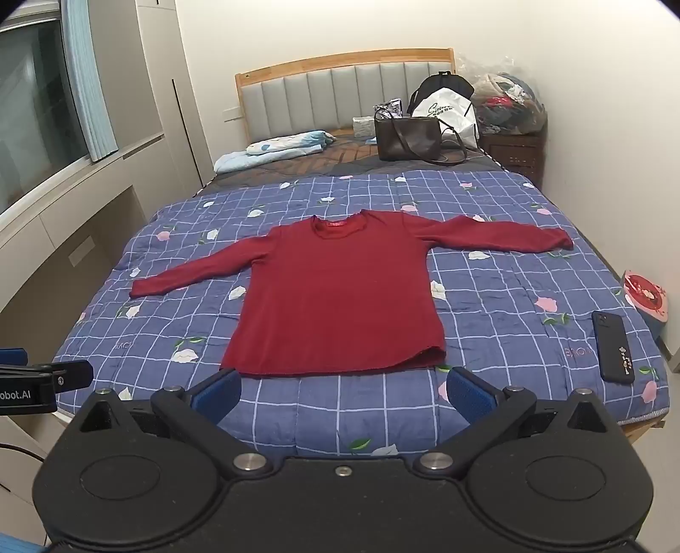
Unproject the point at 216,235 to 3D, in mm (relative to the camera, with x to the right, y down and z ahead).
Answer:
(-413, -185, 963)

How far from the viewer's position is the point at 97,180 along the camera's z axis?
121.1 cm

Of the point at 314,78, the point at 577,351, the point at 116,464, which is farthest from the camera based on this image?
the point at 314,78

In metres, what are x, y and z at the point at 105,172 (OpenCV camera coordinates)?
(-1.281, -0.645, 1.258)

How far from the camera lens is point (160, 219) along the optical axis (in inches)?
42.91

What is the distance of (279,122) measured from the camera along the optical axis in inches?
77.87

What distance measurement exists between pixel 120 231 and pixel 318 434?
1971mm

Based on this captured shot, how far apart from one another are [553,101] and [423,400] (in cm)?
226.3

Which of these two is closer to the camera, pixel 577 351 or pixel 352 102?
pixel 577 351

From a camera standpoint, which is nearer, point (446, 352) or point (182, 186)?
point (446, 352)

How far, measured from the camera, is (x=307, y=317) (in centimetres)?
61.4

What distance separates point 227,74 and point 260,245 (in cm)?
205.2

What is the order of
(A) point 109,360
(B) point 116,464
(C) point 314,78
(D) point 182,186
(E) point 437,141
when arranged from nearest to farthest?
(B) point 116,464
(A) point 109,360
(E) point 437,141
(C) point 314,78
(D) point 182,186

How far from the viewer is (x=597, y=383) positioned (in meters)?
0.393

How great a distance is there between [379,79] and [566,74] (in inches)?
50.22

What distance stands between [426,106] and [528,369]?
1.613 m

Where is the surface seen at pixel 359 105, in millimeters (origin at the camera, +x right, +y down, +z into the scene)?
(108, -1269, 1882)

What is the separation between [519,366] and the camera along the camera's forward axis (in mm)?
451

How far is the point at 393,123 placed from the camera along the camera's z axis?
51.94 inches

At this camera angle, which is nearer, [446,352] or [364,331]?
[446,352]

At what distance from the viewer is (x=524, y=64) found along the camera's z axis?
1.655 m

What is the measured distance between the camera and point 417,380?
473mm

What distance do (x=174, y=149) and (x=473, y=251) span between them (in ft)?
7.023
